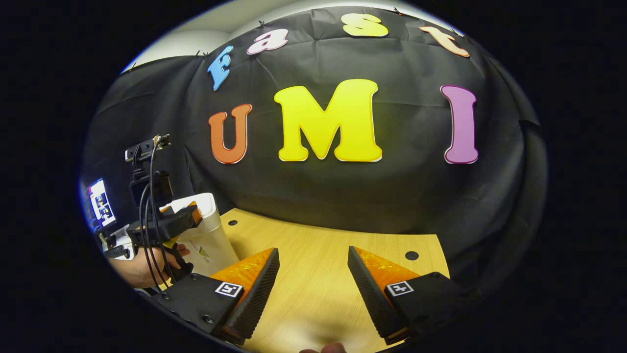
the spot at (226, 168) camera depth (centimeters) ... 69.0
depth margin the spot at (309, 239) over the spot at (334, 152) (centimeters) ... 11.8
distance from camera to the spot at (398, 187) (centimeters) ... 46.1
less depth (the spot at (324, 108) vs the spot at (415, 122)) ... spot at (415, 122)
camera-to-spot at (412, 235) distance (centimeters) ... 55.9
true distance the spot at (415, 122) to the spot at (398, 187) (centimeters) ... 24.0
the spot at (412, 235) ↔ the spot at (334, 152) distance (centimeters) ... 52.8
